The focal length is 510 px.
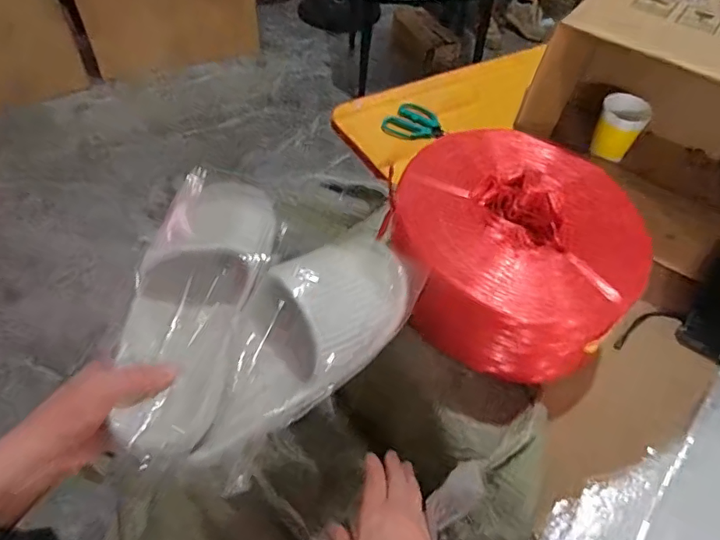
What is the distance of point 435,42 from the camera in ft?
7.732

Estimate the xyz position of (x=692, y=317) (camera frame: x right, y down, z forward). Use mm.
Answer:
(437, 63, 671)

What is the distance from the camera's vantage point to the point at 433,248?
19.98 inches

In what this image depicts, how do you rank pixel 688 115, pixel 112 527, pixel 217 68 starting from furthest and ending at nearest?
pixel 217 68 → pixel 112 527 → pixel 688 115

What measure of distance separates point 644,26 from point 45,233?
64.01 inches

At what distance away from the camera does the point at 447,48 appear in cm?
236.7

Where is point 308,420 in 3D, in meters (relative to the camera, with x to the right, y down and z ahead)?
(-0.068, 0.201, 0.679)

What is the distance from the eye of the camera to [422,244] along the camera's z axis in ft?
1.676

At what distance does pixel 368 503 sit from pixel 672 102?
31.30 inches

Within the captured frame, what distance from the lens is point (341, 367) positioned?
0.448 metres

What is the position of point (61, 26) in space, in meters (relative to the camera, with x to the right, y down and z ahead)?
(-1.285, -1.046, 2.198)

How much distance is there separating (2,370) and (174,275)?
1200 mm

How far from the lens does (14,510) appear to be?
36.9 cm

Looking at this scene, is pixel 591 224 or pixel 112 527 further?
pixel 112 527

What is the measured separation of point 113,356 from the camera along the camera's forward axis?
42.4cm

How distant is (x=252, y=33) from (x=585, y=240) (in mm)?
2195

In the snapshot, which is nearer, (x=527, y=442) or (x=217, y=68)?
(x=527, y=442)

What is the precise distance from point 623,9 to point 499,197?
0.267 metres

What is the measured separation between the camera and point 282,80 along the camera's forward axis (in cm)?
231.4

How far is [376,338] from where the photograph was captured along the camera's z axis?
1.543 ft

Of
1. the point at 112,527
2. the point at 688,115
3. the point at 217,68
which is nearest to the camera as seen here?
the point at 688,115

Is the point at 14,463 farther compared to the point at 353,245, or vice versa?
the point at 353,245

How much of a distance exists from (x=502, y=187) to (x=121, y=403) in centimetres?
44.2
